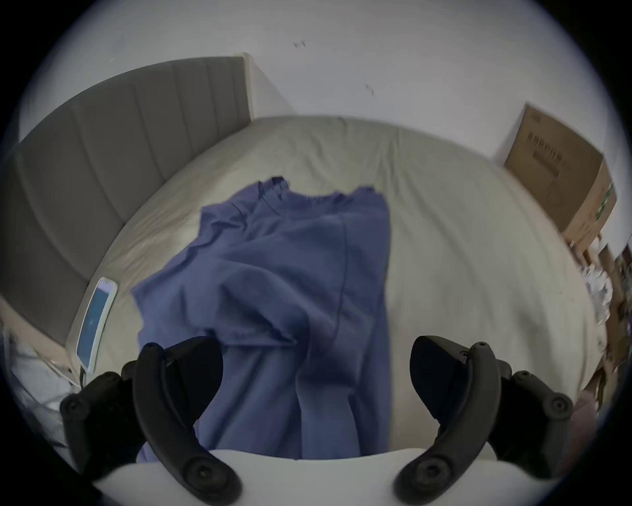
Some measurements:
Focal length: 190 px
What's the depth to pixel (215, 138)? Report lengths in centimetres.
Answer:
53.8 centimetres
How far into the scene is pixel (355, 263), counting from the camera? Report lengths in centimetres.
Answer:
20.2 centimetres
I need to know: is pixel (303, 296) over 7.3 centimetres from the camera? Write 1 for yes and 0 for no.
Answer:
1
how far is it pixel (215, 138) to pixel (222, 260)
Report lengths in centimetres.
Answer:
61.4 centimetres
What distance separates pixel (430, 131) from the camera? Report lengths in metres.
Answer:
0.710 metres
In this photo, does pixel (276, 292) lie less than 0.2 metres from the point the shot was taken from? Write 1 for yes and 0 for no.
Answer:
1
